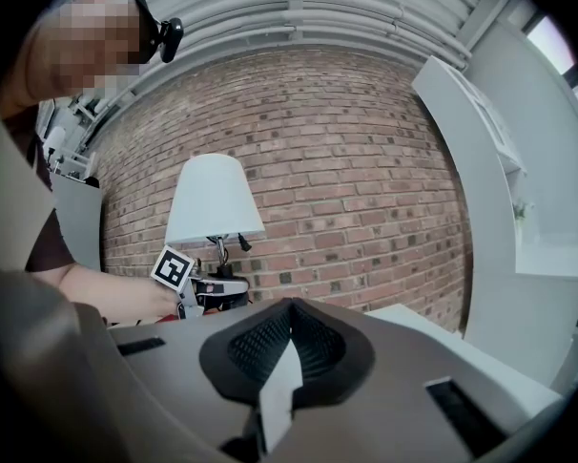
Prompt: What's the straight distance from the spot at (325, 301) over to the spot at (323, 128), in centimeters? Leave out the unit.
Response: 72.1

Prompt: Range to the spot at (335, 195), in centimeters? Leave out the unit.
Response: 52.6

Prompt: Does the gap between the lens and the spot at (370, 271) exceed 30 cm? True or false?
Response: True.

